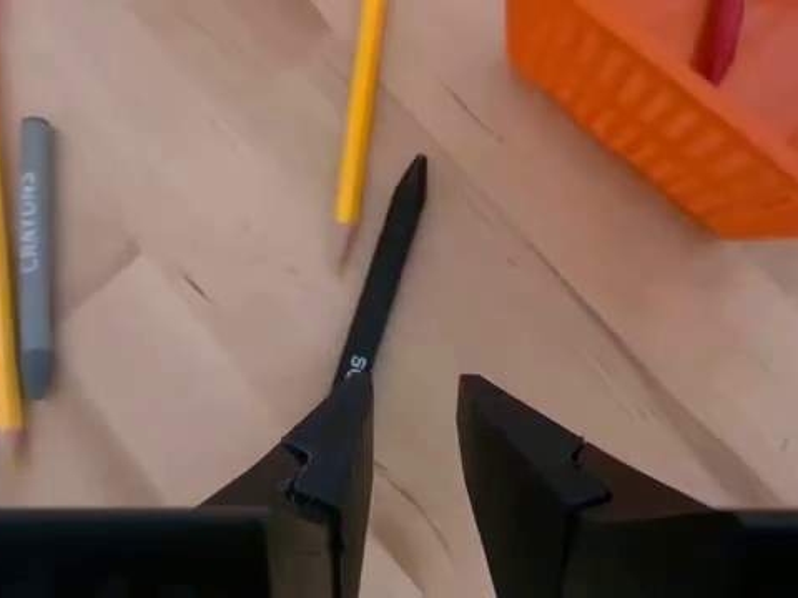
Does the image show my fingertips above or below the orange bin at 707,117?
The fingertips appear below the orange bin at 707,117 in the image.
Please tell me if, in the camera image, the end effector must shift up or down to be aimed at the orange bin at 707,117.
Move the hand up.
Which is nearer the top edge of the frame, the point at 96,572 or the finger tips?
The finger tips are closer to the top edge than the point at 96,572.
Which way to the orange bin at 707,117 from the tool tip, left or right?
That's right.
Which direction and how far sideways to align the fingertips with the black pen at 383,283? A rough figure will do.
Should be 7 millimetres to the left.
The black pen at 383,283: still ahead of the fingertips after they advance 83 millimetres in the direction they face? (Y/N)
N.
